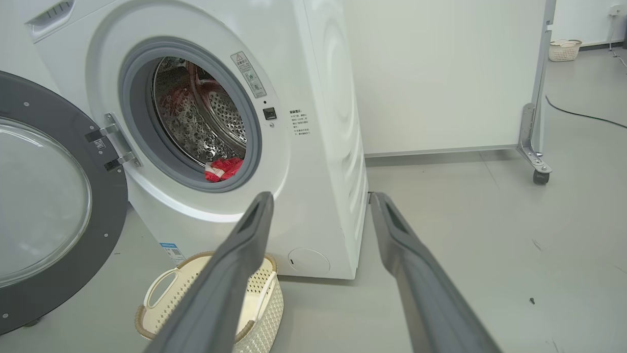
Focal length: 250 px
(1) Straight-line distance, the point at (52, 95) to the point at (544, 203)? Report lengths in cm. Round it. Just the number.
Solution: 128
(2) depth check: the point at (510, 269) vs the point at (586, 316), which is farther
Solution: point at (510, 269)
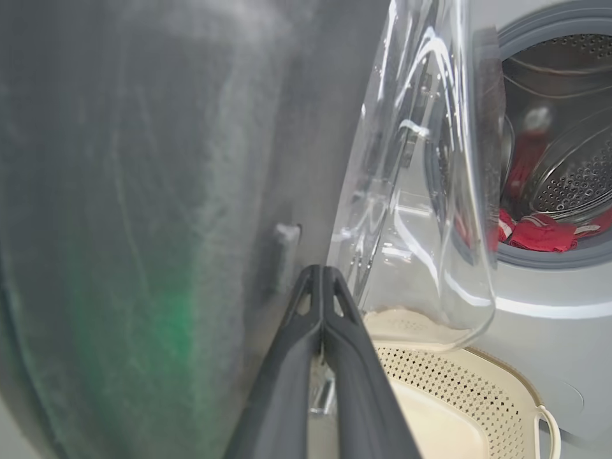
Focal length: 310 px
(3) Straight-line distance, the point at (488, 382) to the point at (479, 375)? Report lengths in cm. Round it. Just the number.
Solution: 2
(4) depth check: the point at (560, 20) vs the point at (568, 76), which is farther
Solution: point at (568, 76)
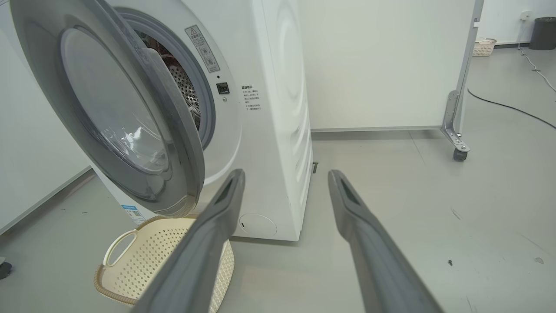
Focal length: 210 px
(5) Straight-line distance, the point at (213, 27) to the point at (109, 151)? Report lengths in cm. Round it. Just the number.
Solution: 42
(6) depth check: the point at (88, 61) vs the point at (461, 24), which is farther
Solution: point at (461, 24)
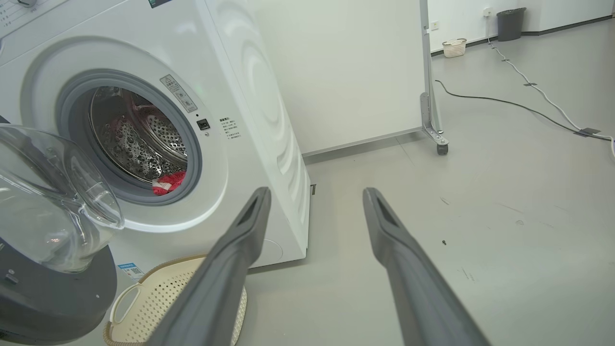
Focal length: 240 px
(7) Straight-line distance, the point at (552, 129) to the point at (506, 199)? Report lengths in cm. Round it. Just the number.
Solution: 54
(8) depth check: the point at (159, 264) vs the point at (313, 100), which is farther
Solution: point at (313, 100)
